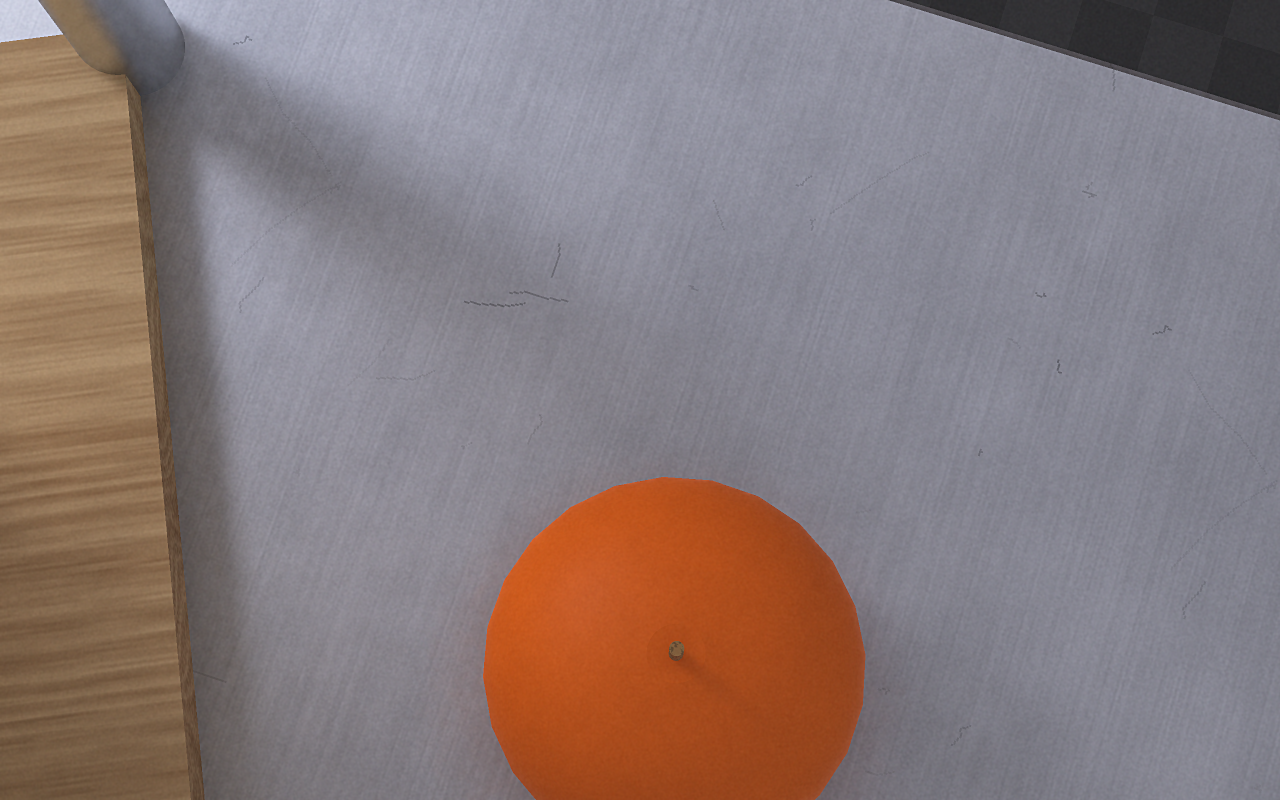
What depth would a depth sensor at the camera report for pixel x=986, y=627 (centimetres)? From the viewpoint of this photo, pixel x=986, y=627 is 42.5 centimeters away.
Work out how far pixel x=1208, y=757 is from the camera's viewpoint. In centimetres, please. The camera sees pixel x=1208, y=757 at a depth of 42.0 centimeters.
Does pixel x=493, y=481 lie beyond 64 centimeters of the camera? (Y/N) N
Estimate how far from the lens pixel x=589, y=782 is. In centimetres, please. Pixel x=589, y=782 is at a depth of 36.6 centimeters.
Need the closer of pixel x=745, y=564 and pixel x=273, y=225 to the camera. Measured from the camera, the closer of pixel x=745, y=564 and pixel x=273, y=225 is pixel x=745, y=564.
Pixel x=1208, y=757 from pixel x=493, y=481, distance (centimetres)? A straight line from pixel x=1208, y=757 to pixel x=493, y=481 would be 15.2 centimeters long.
